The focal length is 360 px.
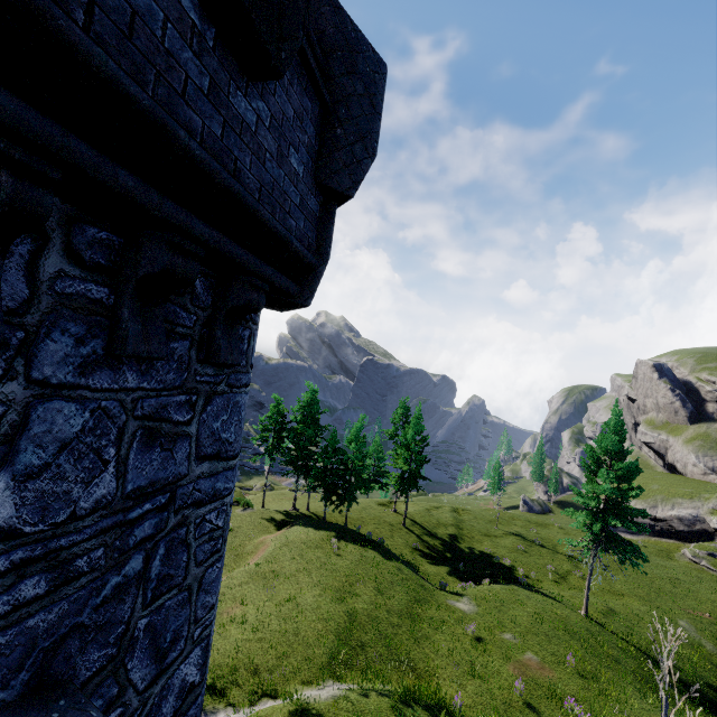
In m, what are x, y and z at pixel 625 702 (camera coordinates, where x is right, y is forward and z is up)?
(12.83, 17.22, -16.55)

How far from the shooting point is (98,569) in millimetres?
2498

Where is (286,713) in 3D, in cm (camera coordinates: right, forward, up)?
(-243, 1205, -1192)

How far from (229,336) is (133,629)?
252 cm

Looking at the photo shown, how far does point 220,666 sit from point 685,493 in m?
58.4

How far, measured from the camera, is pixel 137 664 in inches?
117

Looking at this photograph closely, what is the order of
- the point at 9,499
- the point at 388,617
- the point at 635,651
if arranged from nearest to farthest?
1. the point at 9,499
2. the point at 388,617
3. the point at 635,651

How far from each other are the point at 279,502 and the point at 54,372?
45.9 metres

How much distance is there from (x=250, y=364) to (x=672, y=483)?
68.1m

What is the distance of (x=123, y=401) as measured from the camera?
253 cm

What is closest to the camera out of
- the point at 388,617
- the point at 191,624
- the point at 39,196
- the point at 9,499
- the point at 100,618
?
the point at 39,196

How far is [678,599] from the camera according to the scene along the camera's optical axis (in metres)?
31.2

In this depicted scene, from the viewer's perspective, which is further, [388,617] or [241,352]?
[388,617]

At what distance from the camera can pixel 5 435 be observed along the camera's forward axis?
73.1 inches

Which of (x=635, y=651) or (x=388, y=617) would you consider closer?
(x=388, y=617)

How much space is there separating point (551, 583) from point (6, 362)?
1590 inches

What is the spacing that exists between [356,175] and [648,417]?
289 feet

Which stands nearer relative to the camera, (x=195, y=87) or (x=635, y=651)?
(x=195, y=87)

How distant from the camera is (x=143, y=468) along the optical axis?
279 centimetres

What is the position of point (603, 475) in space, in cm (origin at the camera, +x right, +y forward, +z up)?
(1713, 2509, -819)

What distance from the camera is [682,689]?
21.0 meters

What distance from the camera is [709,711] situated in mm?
19938

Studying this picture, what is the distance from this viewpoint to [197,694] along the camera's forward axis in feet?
12.9
